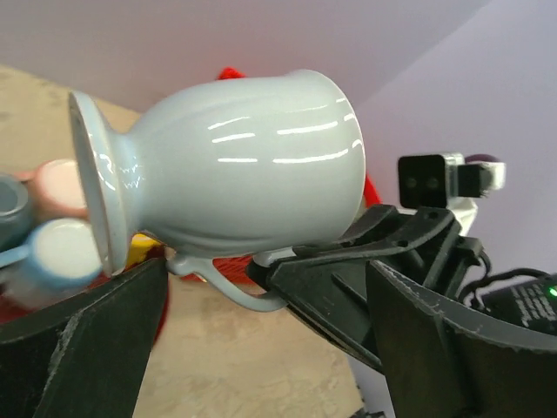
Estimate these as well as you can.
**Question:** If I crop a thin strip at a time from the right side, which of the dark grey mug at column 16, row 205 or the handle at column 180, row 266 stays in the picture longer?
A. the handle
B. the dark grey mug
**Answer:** B.

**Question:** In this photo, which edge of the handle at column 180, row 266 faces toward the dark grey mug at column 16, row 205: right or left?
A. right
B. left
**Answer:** B.

